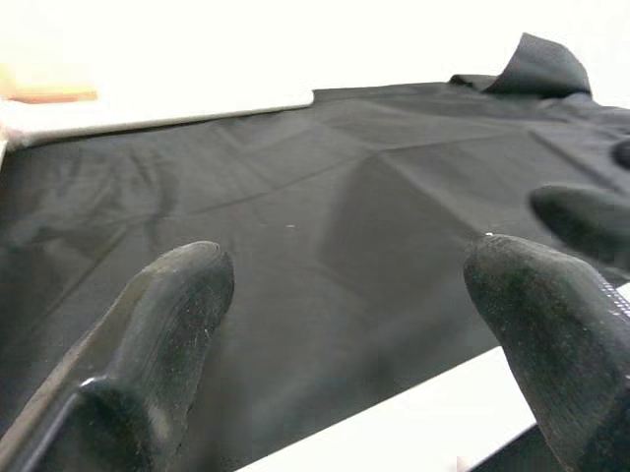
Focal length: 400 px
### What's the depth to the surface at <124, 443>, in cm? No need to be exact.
Roughly 6 cm.

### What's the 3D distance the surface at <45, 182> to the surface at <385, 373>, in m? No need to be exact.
Around 0.34 m.

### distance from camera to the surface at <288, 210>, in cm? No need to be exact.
The surface at <288, 210> sits about 32 cm away.

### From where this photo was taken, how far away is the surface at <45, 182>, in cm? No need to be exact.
Close to 35 cm.

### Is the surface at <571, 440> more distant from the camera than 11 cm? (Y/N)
N

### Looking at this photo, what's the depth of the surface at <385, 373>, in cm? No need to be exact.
Its depth is about 19 cm.

